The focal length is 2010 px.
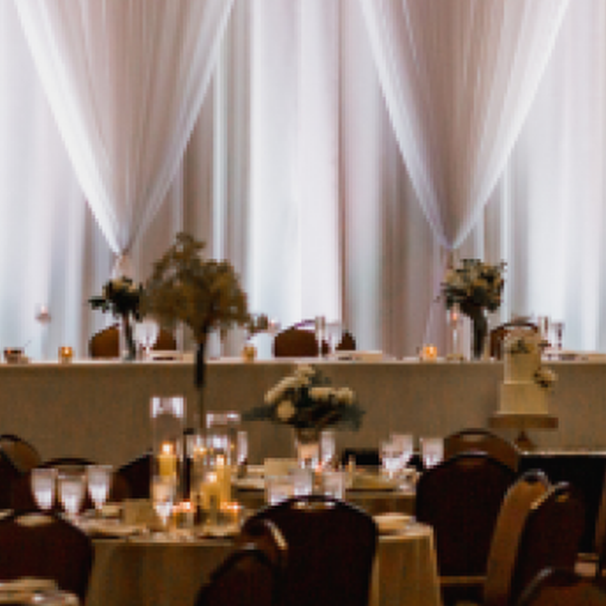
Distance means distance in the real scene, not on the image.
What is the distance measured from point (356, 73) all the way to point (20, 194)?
230cm

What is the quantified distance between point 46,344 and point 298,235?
176 cm

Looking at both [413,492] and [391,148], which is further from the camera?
[391,148]

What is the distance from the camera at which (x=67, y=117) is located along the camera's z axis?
41.0 feet

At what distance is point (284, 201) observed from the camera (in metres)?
12.9

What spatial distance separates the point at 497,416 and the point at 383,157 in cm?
393

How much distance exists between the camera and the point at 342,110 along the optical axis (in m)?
13.0

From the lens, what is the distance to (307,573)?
19.1ft

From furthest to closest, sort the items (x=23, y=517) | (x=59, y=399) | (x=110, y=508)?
(x=59, y=399)
(x=110, y=508)
(x=23, y=517)

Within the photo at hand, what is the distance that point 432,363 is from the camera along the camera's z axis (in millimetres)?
9528

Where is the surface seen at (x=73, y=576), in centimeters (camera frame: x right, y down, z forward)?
(-61, 73, 540)

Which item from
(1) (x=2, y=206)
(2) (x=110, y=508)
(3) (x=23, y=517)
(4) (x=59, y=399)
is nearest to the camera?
(3) (x=23, y=517)

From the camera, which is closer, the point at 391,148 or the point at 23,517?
the point at 23,517

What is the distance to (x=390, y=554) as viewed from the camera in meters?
6.22

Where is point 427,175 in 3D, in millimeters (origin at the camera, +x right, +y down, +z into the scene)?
(790, -812, 12785)

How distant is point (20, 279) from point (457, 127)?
291cm

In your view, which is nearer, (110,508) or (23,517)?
(23,517)

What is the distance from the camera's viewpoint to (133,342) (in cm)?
1006

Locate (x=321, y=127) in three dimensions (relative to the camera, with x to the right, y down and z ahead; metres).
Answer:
(0.12, -1.13, 12.93)

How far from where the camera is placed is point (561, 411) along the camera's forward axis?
9.69 meters

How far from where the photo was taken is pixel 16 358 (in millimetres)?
9876

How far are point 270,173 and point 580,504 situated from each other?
6.47 metres

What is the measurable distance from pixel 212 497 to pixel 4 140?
666cm
